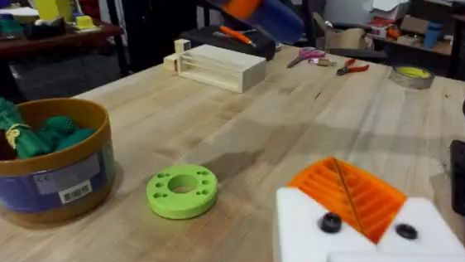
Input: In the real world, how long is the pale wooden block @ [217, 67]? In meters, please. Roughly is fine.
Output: It measures roughly 0.21 m.
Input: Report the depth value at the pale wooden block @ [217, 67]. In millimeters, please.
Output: The camera is 693 mm from the pale wooden block @ [217, 67].
